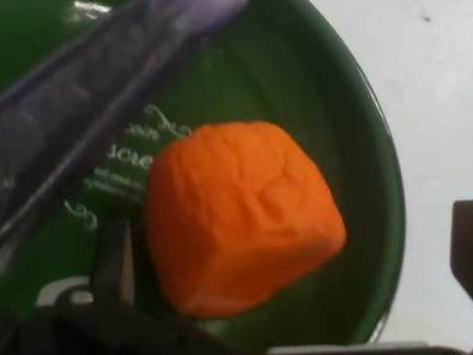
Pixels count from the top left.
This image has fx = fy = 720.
Tell me how wide the orange block is. (in centimetres) -> 6.3 cm.
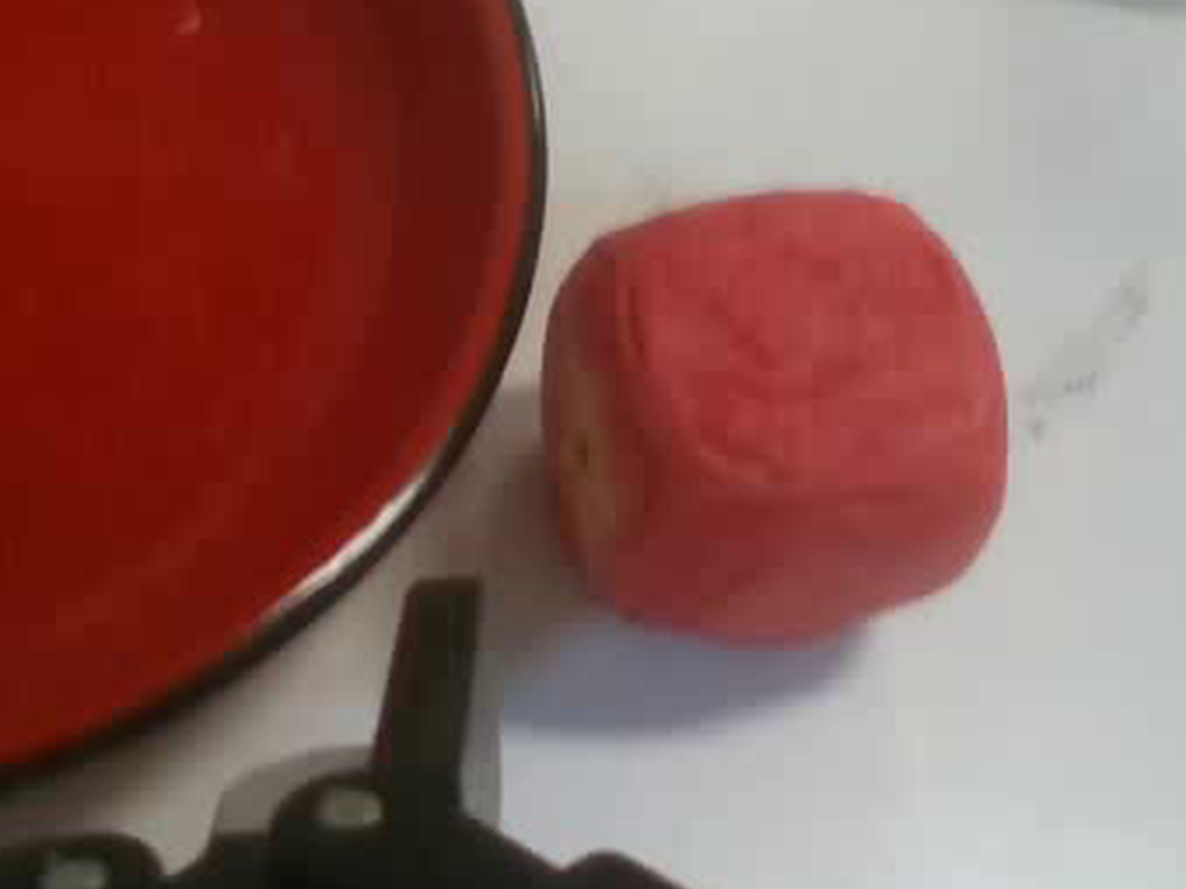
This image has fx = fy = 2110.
Tell me how wide the red block is. (in centimetres) -> 7.0 cm.
